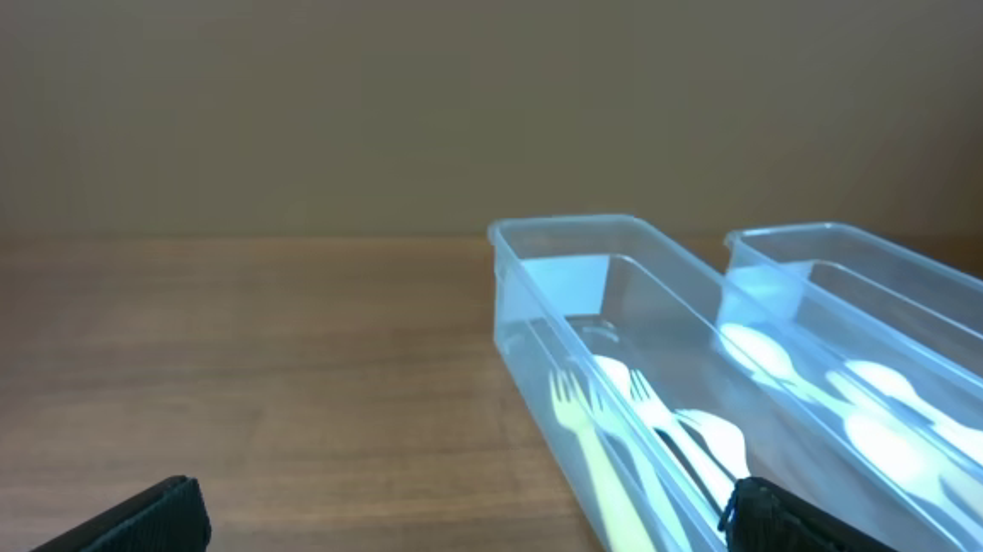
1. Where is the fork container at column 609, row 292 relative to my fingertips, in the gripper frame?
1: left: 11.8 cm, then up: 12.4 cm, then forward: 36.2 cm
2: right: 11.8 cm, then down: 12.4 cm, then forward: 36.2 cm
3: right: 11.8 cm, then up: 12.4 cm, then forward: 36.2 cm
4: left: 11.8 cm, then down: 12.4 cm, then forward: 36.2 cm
2
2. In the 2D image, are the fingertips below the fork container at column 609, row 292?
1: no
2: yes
2
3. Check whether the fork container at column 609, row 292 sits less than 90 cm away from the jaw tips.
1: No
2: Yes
2
